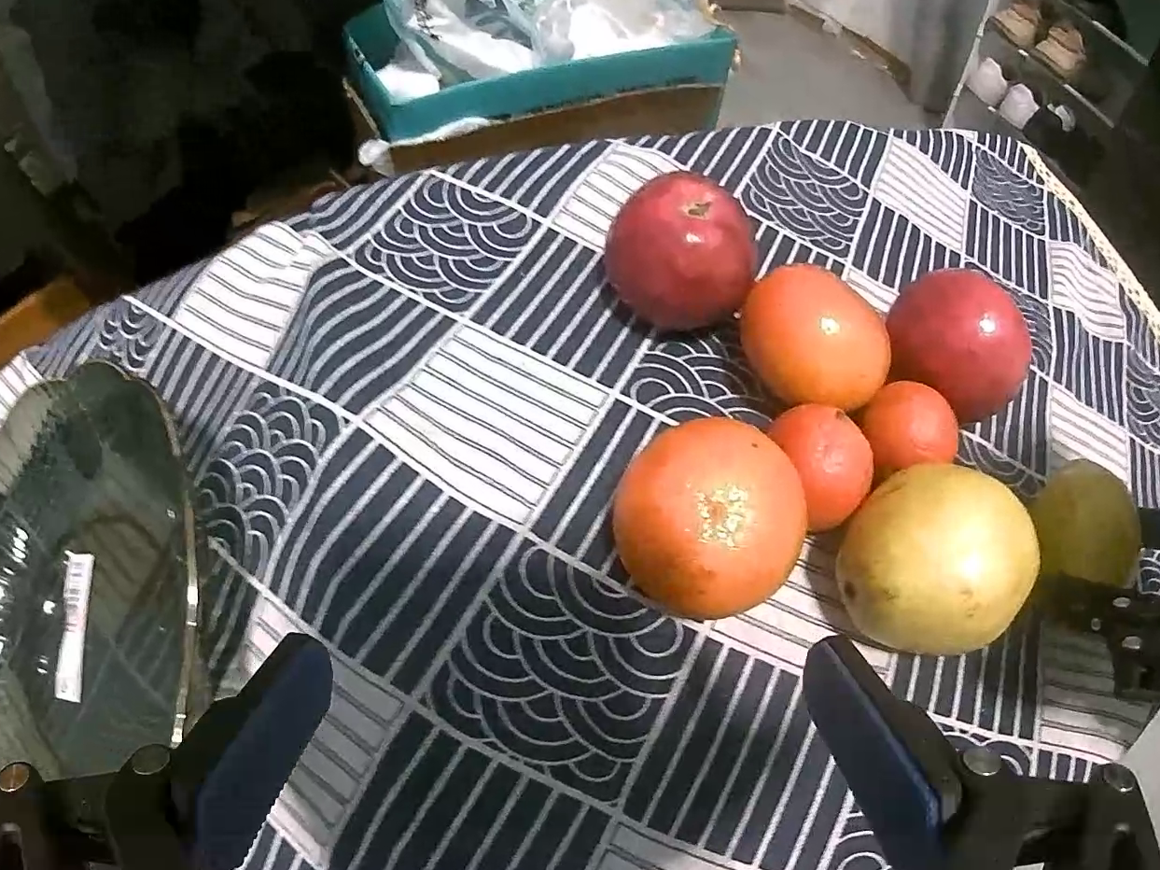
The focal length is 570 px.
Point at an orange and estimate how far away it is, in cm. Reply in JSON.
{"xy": [710, 510], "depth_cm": 16.0}
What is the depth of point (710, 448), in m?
0.17
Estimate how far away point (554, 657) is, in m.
0.18
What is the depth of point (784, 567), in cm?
16.3
